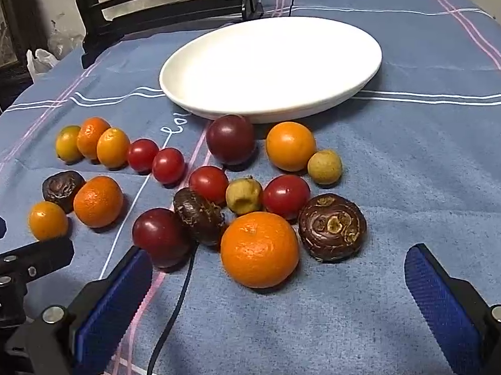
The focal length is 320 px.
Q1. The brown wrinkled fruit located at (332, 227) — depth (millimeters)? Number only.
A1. 184

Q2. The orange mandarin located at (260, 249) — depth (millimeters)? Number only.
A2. 162

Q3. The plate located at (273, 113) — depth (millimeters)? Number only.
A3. 258

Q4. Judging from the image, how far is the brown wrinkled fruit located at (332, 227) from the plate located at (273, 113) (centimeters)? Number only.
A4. 11.3

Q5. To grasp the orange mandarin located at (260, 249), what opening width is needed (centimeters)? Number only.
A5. 4.5

